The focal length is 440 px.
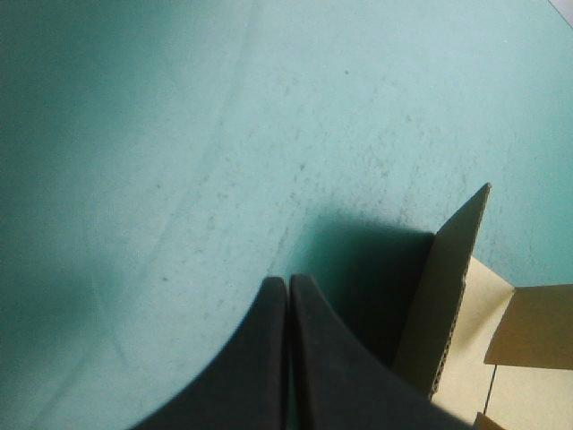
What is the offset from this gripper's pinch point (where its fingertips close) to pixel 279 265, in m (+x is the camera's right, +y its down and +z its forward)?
(-0.004, 0.014, 0.157)

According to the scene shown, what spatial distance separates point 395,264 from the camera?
1.074 ft

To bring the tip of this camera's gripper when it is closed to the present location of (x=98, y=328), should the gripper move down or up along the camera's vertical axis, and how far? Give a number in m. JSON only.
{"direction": "down", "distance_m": 0.035}

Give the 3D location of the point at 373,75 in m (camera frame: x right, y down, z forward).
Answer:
(0.070, -0.090, 0.341)

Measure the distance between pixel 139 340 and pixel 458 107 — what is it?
0.316 metres

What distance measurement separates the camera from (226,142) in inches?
10.62

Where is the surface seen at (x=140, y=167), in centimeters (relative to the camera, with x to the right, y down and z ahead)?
(-7.7, -1.4, 24.1)

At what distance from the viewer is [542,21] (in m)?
0.479

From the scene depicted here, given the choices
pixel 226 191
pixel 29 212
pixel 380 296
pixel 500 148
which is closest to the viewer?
pixel 29 212

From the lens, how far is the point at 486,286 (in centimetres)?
36.2

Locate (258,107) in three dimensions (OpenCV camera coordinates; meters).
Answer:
(-0.016, -0.055, 0.284)

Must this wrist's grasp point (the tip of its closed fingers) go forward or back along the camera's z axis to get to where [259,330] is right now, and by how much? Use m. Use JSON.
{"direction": "back", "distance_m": 0.032}

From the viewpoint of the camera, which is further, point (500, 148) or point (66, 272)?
point (500, 148)

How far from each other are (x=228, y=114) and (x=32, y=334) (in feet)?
0.510

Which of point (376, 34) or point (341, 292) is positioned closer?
point (341, 292)

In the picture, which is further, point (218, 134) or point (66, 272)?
point (218, 134)

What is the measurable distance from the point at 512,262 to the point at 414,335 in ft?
0.543

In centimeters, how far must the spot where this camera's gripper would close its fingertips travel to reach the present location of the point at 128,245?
14.0

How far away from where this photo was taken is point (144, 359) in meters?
0.230

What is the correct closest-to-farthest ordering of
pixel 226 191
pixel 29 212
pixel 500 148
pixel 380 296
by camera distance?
1. pixel 29 212
2. pixel 226 191
3. pixel 380 296
4. pixel 500 148

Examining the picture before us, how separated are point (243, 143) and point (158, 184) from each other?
0.059 meters

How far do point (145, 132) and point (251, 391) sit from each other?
0.659 ft

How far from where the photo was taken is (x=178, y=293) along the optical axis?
24.3cm

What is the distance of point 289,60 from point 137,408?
0.745 ft

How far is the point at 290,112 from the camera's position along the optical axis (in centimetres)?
29.7

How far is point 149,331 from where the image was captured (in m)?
0.233

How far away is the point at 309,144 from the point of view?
30.1 centimetres
